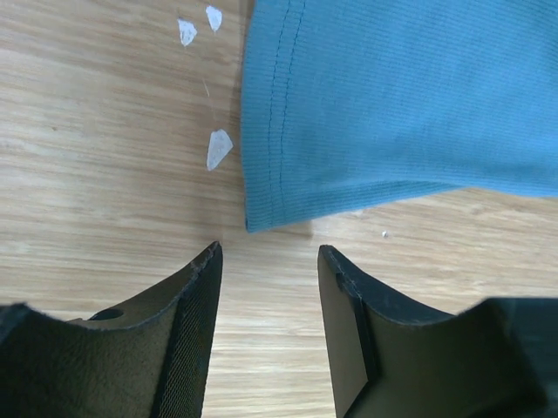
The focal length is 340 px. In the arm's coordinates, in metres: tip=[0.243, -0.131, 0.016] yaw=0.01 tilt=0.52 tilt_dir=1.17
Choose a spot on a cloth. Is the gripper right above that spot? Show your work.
Cloth: at (378, 100)
Going straight down, the gripper lands at: (268, 244)
Error right in the image ~ 0.045 m
Error up in the image ~ 0.063 m
Image right, in the arm's axes = (cos(yaw), sin(yaw)) = (cos(0.01), sin(0.01)) = (1.000, 0.010)
Image up, in the arm's axes = (-sin(yaw), cos(yaw)) = (-0.010, 1.000)
Move = error right * image right + error up * image up = 0.045 * (1.000, 0.010) + 0.063 * (-0.010, 1.000) = (0.044, 0.063) m
New position = tip + move = (0.243, -0.131) + (0.044, 0.063) = (0.287, -0.068) m
Distance to move = sqrt(0.044**2 + 0.063**2) = 0.077 m
Lined up (within 0.02 m)? 0.077 >= 0.02, so no
